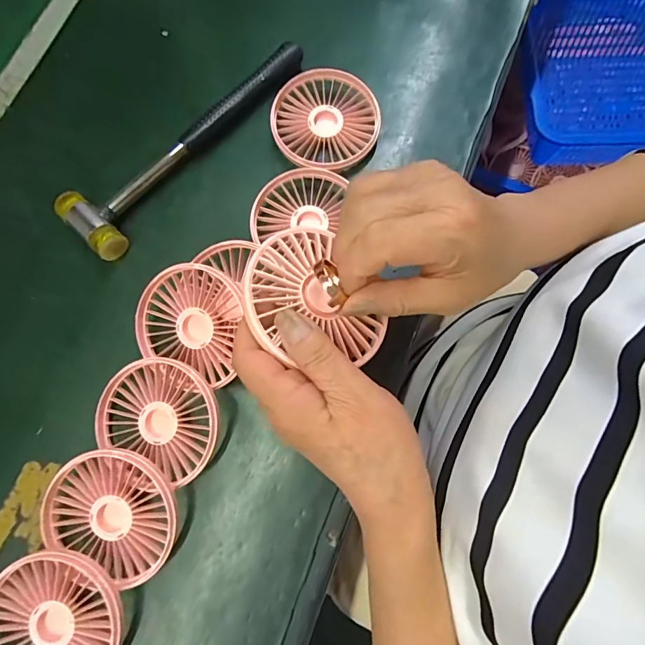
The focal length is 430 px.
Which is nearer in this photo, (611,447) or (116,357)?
(611,447)

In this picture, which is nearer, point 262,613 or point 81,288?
point 262,613

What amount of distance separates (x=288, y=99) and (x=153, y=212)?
0.146m

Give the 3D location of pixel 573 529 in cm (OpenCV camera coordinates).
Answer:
(10.0, 8.2, 16.9)

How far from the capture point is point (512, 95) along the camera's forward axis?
73.0 cm

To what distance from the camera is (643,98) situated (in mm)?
720

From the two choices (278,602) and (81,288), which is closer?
(278,602)

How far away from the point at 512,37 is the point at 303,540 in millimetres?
445

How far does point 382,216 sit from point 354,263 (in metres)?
0.026

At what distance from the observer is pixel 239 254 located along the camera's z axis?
320 mm

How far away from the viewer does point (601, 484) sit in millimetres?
170

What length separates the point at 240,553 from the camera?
0.283m

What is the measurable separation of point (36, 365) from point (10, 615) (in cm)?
16.3

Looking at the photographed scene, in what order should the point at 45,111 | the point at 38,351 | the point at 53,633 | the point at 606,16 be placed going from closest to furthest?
the point at 53,633, the point at 38,351, the point at 45,111, the point at 606,16

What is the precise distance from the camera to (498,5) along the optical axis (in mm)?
386

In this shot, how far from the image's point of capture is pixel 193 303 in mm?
300

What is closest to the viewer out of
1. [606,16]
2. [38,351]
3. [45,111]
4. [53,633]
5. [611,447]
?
[611,447]

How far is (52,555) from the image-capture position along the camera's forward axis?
266 millimetres

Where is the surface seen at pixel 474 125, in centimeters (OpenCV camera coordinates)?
(12.9, -16.7, 36.0)

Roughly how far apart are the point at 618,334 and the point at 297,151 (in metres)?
0.265

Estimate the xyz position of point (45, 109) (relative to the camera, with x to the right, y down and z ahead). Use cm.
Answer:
(-24.6, -18.9, 37.7)

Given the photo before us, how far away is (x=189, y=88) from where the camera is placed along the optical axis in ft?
1.229

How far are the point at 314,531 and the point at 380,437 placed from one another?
13.2cm
